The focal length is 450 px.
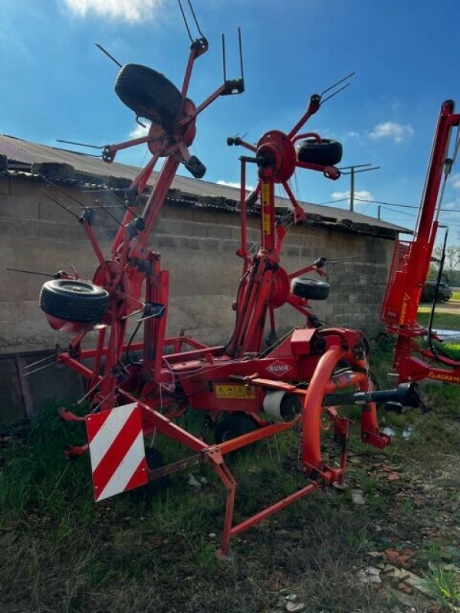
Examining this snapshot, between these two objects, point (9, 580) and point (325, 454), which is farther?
point (325, 454)

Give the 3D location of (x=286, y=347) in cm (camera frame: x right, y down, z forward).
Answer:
(43, 31, 343)

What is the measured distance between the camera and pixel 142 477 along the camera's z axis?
2.77 metres

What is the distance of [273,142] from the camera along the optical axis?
4184 mm

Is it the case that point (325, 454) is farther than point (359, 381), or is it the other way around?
point (325, 454)

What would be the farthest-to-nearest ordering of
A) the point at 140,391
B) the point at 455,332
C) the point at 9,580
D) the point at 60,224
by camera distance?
the point at 455,332, the point at 60,224, the point at 140,391, the point at 9,580

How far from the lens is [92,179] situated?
15.8ft

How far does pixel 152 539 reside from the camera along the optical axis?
288 cm

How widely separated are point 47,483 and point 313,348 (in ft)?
7.26

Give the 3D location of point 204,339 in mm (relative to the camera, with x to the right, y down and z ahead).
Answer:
(-354, 459, 6160)

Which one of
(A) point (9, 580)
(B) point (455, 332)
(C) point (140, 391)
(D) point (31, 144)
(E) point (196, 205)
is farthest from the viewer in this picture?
(B) point (455, 332)

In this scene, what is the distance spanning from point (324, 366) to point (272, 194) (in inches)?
76.5

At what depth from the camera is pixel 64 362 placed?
13.3ft

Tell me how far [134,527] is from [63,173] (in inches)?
132

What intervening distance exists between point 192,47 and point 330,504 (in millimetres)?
3764

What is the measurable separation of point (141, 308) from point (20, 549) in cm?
170

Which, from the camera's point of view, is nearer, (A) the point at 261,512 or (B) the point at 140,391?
(A) the point at 261,512

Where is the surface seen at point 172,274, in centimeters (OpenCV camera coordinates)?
(-74, -41, 582)

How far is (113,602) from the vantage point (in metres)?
2.28

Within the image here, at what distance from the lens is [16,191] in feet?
14.9

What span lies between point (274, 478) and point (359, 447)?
4.08 feet

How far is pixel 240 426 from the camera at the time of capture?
3.89 m

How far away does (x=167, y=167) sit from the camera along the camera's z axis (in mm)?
3734
